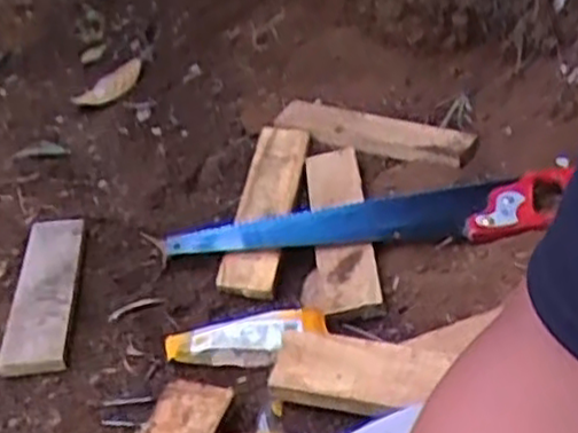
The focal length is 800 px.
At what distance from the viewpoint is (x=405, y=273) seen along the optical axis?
2.680 ft

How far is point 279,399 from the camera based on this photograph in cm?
71.4

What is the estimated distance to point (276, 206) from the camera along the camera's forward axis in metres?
0.914

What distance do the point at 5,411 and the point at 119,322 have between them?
14.3cm

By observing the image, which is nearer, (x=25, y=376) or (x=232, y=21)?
(x=25, y=376)

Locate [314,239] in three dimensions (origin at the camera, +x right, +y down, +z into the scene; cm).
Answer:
(2.8, 2.5, 86.8)

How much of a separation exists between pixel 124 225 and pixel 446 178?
0.392 meters

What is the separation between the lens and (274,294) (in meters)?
0.855

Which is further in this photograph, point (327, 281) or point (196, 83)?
point (196, 83)

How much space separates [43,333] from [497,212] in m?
0.475

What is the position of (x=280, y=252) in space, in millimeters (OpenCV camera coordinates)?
(-9, 39, 866)

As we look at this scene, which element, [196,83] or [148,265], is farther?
[196,83]

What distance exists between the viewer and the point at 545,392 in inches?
13.81

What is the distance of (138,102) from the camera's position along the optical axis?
3.821 ft

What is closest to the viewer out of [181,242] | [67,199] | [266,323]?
[266,323]

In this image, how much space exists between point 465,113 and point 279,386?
1.440 ft

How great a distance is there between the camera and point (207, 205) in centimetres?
100.1

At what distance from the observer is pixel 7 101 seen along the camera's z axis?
133.1 cm

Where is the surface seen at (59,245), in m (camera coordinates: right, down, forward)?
(-0.268, 0.034, 0.926)

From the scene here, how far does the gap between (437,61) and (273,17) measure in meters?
0.237

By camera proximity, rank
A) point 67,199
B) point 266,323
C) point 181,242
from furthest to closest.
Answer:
1. point 67,199
2. point 181,242
3. point 266,323

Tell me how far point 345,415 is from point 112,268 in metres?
0.343

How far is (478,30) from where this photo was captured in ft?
3.274
